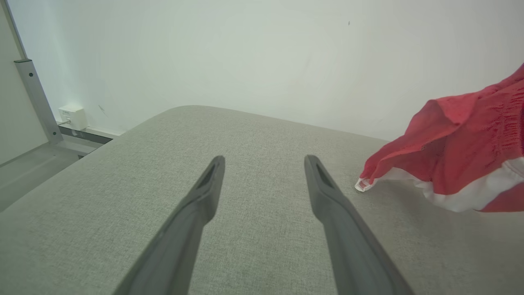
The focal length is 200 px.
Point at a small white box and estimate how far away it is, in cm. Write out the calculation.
Position in the image: (71, 112)
Opposite edges: (70, 105), (76, 130)
Apparent span = sqrt((76 - 70)^2 + (130 - 105)^2) = 26 px
Real span ≈ 9.9 cm
Distance = focal length * real span / apparent span = 200 * 9.9 / 26 = 76.2 cm
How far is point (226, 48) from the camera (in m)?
0.587
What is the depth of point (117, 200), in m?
0.233
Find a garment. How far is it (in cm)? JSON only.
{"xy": [457, 152], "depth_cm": 20.1}
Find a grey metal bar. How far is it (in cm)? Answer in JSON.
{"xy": [42, 113], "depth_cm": 65.4}
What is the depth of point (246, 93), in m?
0.641
